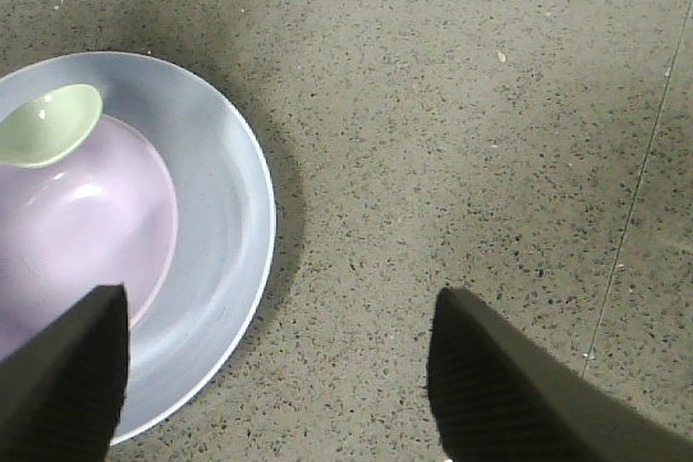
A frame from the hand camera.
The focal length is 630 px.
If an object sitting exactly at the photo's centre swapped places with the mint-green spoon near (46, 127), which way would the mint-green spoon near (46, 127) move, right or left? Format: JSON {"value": "right"}
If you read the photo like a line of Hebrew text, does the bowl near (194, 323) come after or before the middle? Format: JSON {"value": "after"}
